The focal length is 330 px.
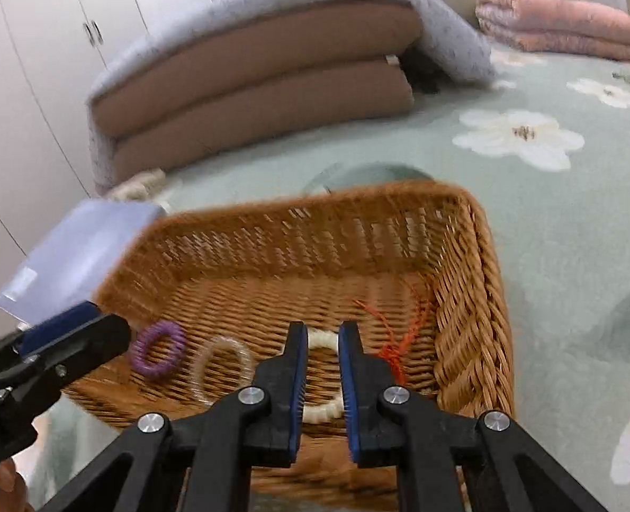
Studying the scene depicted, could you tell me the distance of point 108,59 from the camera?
1.193 metres

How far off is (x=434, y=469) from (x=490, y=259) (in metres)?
0.122

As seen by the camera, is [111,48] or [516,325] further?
[111,48]

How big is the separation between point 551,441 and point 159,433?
7.31 inches

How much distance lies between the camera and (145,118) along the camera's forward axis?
522mm

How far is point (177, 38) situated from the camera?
0.431 meters

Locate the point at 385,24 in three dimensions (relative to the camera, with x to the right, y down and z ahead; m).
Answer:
(0.110, -0.365, 0.414)

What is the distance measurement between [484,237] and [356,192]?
9.7 cm

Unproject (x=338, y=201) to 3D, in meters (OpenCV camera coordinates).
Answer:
(0.016, -0.038, 0.226)

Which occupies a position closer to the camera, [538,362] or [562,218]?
[538,362]

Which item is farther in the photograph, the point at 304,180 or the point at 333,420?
the point at 304,180

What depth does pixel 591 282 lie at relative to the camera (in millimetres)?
179

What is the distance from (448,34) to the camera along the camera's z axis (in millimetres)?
426

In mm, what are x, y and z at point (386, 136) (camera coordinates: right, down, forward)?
(103, -173, 443)

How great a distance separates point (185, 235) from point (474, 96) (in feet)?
1.759

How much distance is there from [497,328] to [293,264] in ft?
0.551

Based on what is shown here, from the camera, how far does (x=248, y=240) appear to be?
262mm

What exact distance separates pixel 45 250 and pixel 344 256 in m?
0.451

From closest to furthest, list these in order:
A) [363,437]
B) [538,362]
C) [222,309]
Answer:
[363,437] < [538,362] < [222,309]

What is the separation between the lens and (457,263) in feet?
0.593

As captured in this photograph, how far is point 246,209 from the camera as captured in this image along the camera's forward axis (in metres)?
0.254

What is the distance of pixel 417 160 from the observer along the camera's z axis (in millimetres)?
370

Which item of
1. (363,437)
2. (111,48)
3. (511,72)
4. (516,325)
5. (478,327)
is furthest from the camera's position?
(111,48)
